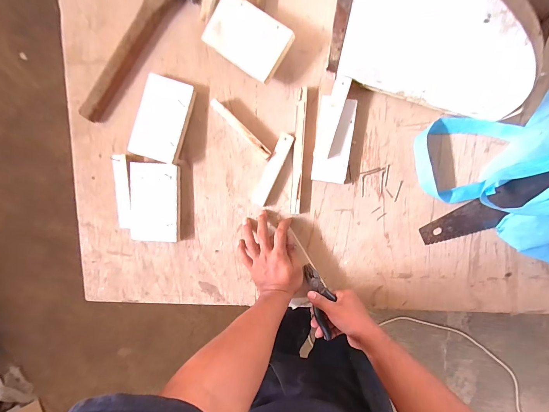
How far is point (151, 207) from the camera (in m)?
0.557
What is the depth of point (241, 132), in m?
0.539
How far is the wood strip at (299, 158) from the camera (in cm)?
55.5
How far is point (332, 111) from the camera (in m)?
0.519
